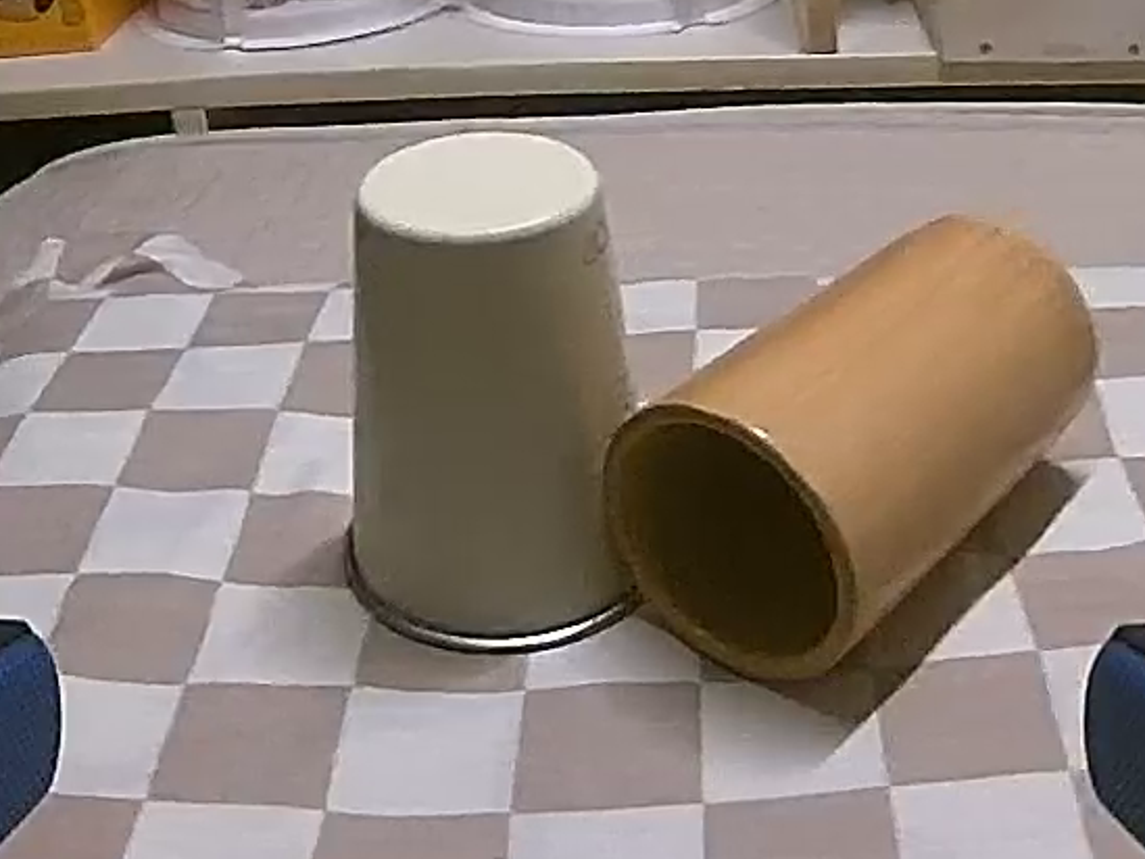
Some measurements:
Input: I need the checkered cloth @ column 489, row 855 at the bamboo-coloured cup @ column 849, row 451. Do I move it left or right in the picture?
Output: right
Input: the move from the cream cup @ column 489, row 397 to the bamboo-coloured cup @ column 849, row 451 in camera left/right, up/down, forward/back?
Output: 0.079m to the right; 0.011m down; 0.019m back
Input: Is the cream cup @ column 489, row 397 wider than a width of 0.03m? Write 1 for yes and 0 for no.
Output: 1
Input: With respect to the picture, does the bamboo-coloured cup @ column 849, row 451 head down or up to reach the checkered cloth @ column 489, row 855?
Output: down
